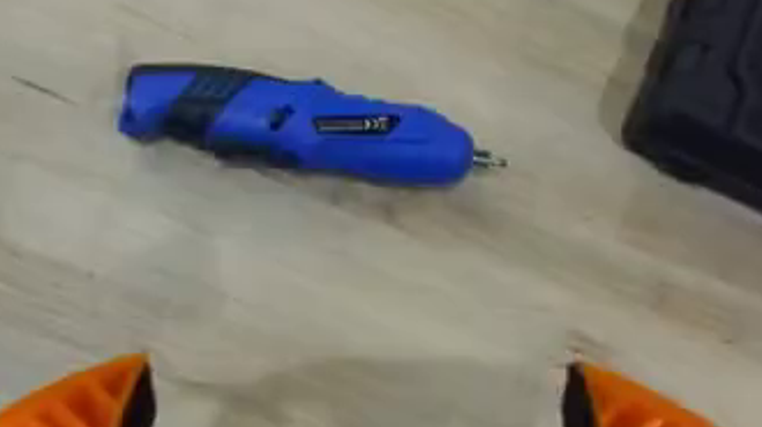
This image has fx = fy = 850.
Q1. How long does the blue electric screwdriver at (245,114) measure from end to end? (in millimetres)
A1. Around 222 millimetres, longest side.

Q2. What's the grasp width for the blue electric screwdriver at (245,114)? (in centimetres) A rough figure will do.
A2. About 5 centimetres, judging by the image.

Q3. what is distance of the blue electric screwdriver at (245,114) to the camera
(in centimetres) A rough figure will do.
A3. Approximately 47 centimetres.

